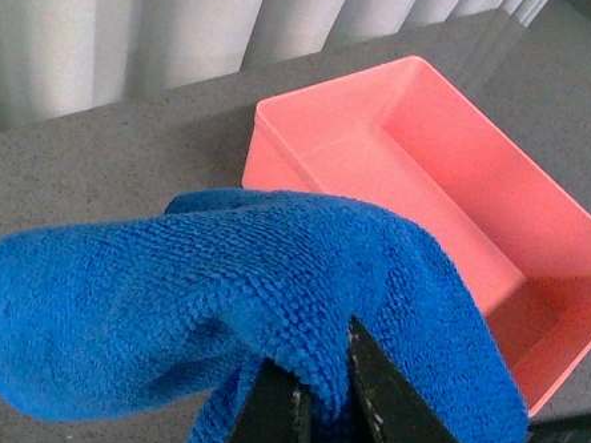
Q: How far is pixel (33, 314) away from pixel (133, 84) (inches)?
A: ~20.0 inches
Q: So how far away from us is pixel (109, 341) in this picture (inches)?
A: Roughly 4.1 inches.
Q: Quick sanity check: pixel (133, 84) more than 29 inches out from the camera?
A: No.
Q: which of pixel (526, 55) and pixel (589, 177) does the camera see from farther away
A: Pixel (526, 55) is farther.
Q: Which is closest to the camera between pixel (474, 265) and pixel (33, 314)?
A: Pixel (33, 314) is closest.
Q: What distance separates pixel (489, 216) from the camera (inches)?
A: Roughly 23.2 inches from the viewpoint.
